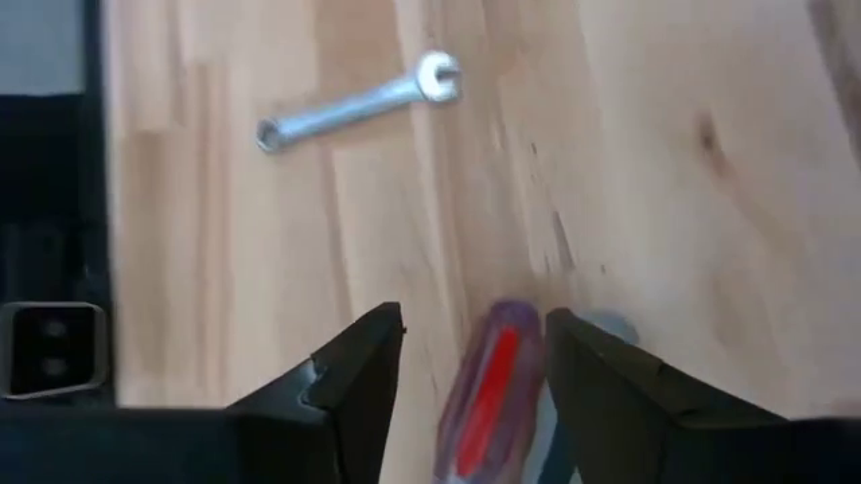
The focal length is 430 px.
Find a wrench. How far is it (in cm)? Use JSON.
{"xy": [357, 102], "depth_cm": 22.5}
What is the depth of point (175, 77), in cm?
25.6
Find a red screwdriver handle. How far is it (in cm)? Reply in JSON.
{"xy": [491, 391], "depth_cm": 17.5}
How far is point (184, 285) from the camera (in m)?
0.236
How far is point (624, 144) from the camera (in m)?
0.195
